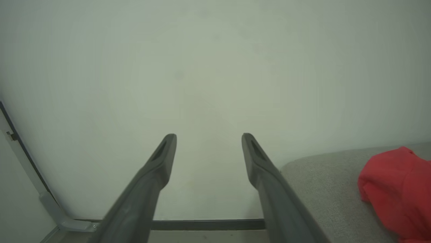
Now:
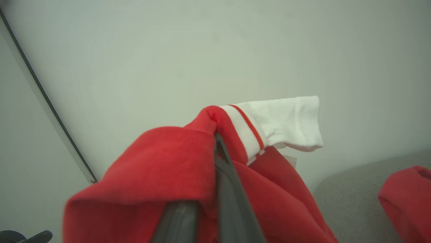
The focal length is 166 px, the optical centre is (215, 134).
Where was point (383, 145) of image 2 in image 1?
[352, 136]
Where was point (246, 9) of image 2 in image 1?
out of view
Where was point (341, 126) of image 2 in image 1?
[318, 108]
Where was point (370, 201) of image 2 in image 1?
[341, 185]
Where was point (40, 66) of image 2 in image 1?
out of view
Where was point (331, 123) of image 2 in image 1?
[308, 103]
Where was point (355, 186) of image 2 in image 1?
[324, 170]
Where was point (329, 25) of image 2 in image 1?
out of view
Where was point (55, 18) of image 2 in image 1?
out of view
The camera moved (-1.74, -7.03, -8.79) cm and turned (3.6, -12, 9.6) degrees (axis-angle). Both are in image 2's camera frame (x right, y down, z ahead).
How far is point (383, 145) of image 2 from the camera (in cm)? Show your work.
Same point in image 1: (352, 136)
Lens distortion: too large to triangulate
Depth by eye ≈ 43.7 cm
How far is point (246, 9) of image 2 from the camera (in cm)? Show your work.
Same point in image 1: out of view, so can't triangulate
Depth by eye ≈ 41.1 cm
